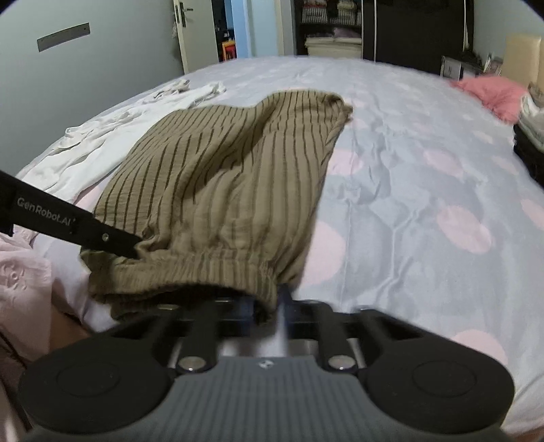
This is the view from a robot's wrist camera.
<question>i need the depth for the spot at (407, 103)
Reply in plain English.</question>
<answer>52.6 cm.</answer>
<question>From where the camera stands, is the spot at (395, 57) or the spot at (160, 138) closer? Reply in plain English.</question>
<answer>The spot at (160, 138) is closest.</answer>
<question>Let me check the distance from the spot at (439, 61) to the spot at (395, 57). Reply in plain English.</question>
<answer>Just about 44.1 cm.</answer>
